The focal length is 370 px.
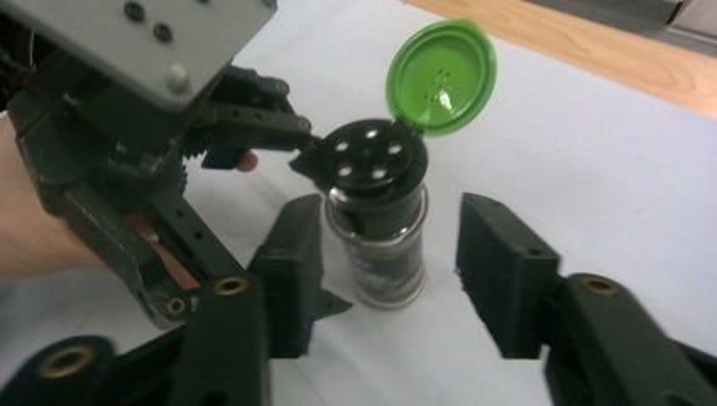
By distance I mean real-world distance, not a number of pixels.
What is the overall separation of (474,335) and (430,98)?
0.124 m

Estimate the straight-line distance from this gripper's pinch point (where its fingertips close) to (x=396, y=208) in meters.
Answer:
0.012

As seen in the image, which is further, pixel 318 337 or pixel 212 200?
pixel 212 200

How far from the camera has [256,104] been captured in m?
0.171

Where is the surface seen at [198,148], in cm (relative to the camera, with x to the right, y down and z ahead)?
(-6.8, -2.3, 15.7)

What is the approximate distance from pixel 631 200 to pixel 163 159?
0.249 metres

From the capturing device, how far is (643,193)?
0.220 m

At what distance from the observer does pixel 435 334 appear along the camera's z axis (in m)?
0.191

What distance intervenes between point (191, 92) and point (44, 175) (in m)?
0.060

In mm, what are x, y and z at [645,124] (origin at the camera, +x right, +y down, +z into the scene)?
(196, -53, 249)

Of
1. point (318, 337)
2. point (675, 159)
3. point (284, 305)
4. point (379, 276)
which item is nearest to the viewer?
point (284, 305)

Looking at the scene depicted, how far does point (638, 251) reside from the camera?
0.201 meters

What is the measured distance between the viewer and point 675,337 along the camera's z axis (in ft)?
0.576

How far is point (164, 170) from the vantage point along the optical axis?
12.9cm

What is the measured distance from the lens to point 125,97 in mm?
107

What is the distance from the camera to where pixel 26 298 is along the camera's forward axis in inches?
9.36

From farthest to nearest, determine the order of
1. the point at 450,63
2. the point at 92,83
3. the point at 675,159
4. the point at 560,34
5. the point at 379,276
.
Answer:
the point at 560,34 > the point at 675,159 > the point at 379,276 > the point at 450,63 > the point at 92,83

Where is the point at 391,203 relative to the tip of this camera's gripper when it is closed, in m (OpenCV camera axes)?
(0.002, -0.006, 0.006)

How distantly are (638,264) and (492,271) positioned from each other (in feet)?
0.557

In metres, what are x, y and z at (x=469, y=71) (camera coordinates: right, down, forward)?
(0.040, -0.047, 0.131)

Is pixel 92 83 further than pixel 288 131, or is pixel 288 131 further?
pixel 288 131

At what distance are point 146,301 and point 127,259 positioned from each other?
0.045ft

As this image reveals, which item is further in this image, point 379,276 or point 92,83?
point 379,276

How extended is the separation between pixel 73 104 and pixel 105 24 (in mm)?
47

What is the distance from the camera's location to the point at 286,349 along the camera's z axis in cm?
7.4

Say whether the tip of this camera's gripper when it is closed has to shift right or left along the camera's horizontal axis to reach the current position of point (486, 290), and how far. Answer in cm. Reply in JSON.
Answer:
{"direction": "right", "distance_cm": 2.1}

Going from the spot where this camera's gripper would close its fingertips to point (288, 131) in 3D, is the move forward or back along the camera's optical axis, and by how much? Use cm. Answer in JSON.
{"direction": "forward", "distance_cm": 6.0}
